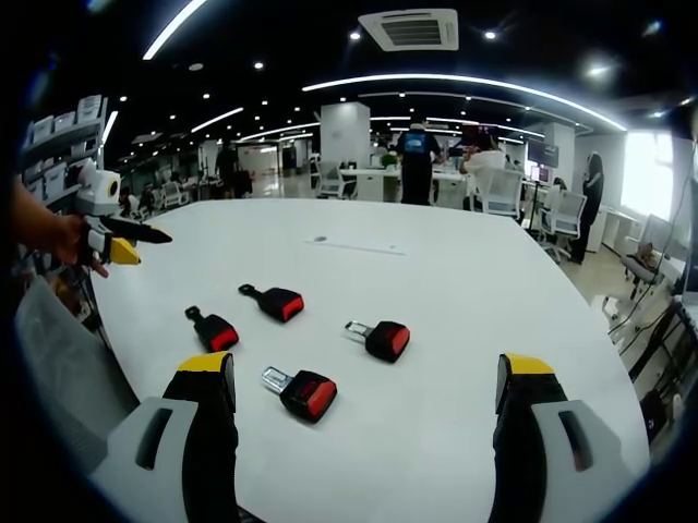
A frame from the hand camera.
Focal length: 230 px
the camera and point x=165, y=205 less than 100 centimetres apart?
No.
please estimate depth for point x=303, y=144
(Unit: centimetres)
Approximately 576.3 centimetres.
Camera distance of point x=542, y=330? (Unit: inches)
Approximately 11.2 inches.
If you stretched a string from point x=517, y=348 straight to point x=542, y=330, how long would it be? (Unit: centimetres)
Approximately 8.1 centimetres.
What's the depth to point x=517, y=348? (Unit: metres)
Approximately 0.264 metres.
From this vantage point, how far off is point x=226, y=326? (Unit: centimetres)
Approximately 28.7 centimetres.
